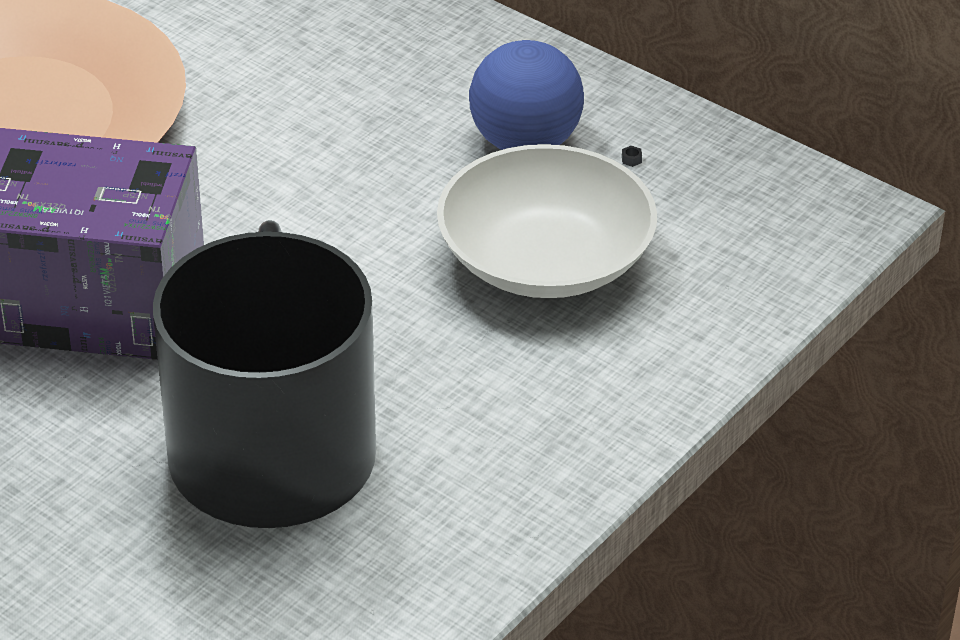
the ball at x=526, y=95 range from camera: 4 ft.
depth of the mug at x=267, y=419: 4 ft.
estimated depth of the bowl at x=546, y=219: 4 ft.
the nut at x=629, y=153 depth: 4 ft.
